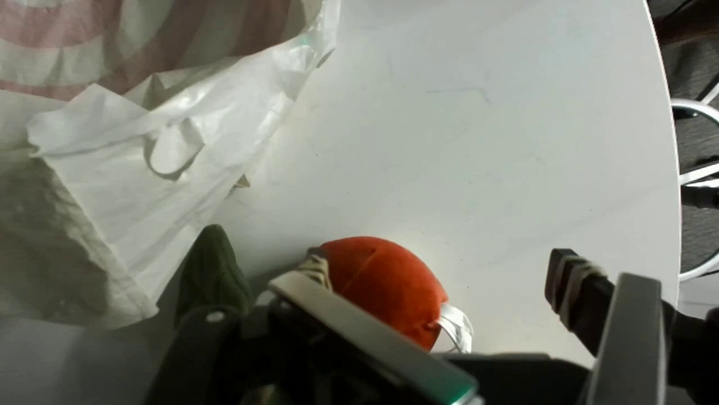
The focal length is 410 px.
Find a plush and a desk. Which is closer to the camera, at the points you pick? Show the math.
Plush: at (387, 287), depth: about 19.7 cm
Desk: at (460, 168), depth: about 25.5 cm
Compare the depths: 19.7 < 25.5
Closer to the camera: plush
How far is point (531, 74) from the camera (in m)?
0.252
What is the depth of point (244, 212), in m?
0.253
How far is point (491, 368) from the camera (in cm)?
8.4
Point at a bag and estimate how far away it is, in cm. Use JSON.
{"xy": [169, 124], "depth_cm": 15.1}
